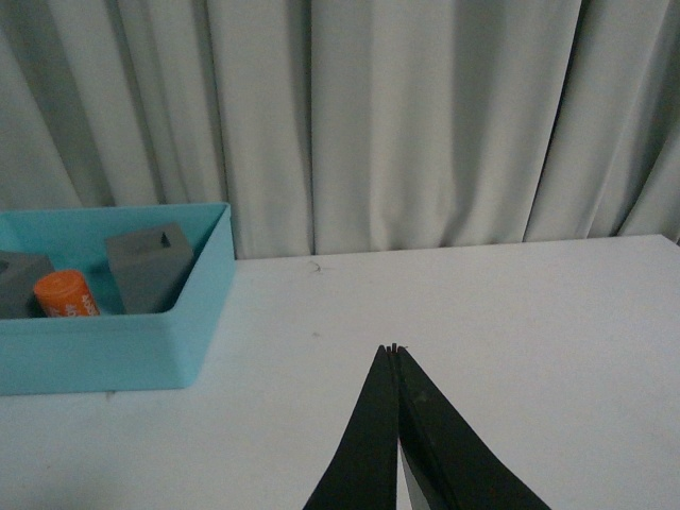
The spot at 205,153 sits 532mm from the camera.
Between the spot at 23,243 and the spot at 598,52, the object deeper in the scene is the spot at 23,243.
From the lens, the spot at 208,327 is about 473mm away.
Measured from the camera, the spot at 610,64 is 489mm away.
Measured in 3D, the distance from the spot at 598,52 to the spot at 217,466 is 589mm.
